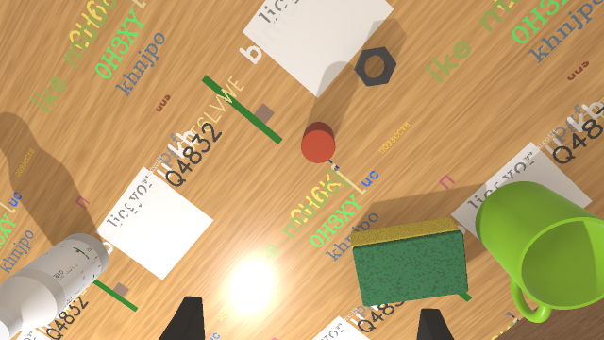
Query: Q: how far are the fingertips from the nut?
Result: Estimated at 25.0 cm.
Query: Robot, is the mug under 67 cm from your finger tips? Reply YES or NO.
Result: YES
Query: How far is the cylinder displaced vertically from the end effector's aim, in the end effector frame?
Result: Moving 2.2 cm up aligns it.
